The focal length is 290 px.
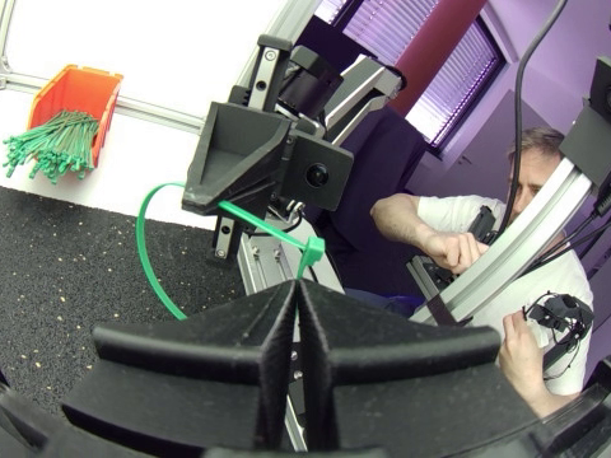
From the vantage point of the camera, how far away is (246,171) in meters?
0.138

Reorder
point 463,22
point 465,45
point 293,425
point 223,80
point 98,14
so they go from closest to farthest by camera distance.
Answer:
point 293,425 < point 98,14 < point 223,80 < point 463,22 < point 465,45

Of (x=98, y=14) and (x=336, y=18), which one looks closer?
(x=98, y=14)

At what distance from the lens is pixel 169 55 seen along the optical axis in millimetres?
555

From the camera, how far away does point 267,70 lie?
0.178 meters

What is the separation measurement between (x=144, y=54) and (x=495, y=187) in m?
3.650

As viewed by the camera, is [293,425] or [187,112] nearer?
[293,425]

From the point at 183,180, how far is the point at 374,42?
263.1cm

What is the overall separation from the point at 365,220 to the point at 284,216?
0.739 metres

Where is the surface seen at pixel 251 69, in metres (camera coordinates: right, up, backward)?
(-0.131, 0.389, -0.618)

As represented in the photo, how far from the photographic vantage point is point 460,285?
0.201 m

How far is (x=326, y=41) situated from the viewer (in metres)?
1.528

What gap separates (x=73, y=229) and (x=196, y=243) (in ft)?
0.653

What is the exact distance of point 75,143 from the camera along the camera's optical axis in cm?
32.4

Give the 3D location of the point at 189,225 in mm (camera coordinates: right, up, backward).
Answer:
(-193, 3, -451)

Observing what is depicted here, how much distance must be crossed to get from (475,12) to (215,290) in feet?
9.377

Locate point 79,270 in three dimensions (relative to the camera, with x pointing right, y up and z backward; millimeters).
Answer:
(-285, -59, -282)

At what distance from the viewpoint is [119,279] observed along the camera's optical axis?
12.34 inches

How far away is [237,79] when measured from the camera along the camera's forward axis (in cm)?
67.1

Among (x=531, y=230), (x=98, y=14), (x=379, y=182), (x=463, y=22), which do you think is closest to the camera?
(x=531, y=230)

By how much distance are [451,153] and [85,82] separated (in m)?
3.979

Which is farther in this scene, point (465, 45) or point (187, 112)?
point (465, 45)

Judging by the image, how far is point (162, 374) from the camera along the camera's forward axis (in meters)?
0.039
